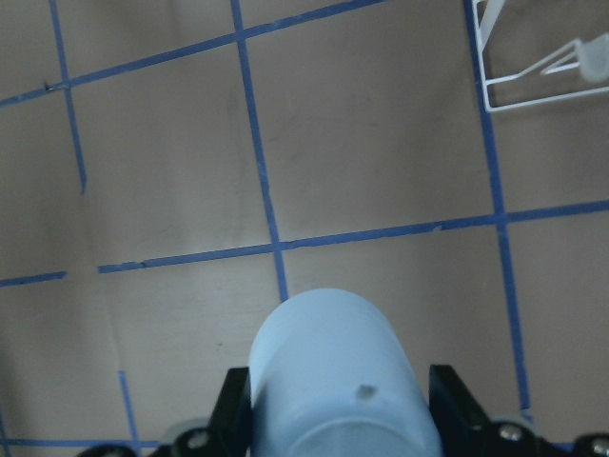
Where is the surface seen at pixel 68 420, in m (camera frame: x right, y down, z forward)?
(-0.373, 0.301, 0.677)

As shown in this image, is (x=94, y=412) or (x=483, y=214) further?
(x=94, y=412)

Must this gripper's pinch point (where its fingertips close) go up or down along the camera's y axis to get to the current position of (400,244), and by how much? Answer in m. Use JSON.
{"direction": "up", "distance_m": 0.040}

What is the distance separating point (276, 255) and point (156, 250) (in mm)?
170

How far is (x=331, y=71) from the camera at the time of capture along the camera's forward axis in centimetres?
46.9

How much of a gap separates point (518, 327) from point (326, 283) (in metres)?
0.20

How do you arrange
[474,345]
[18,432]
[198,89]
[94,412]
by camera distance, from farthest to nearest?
1. [18,432]
2. [94,412]
3. [198,89]
4. [474,345]

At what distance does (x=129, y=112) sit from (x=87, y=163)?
0.324ft

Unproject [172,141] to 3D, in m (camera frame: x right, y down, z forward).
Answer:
(-0.170, -0.104, 0.544)

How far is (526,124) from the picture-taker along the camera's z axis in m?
0.42

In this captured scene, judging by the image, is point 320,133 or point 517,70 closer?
point 517,70

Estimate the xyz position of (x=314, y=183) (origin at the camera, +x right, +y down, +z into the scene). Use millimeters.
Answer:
(5, -48, 493)

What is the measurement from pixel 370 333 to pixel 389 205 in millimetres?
325

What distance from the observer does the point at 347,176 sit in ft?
1.57

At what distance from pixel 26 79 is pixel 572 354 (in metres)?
0.75

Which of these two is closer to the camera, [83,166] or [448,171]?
[448,171]

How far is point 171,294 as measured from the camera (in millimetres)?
578

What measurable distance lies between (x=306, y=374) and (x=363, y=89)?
383 millimetres

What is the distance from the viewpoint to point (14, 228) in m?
0.65

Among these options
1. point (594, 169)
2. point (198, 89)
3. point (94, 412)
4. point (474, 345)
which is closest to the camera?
point (594, 169)

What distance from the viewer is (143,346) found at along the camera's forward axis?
1.991 feet

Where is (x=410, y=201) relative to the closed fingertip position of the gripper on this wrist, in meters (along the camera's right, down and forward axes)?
(0.095, -0.086, 0.303)

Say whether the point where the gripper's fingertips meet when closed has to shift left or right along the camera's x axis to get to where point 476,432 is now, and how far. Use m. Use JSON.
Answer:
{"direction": "right", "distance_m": 0.032}

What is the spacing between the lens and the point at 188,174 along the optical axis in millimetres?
543

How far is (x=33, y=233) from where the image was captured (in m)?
0.64

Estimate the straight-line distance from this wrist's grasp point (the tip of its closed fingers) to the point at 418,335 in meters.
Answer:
0.34

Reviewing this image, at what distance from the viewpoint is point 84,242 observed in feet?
2.01
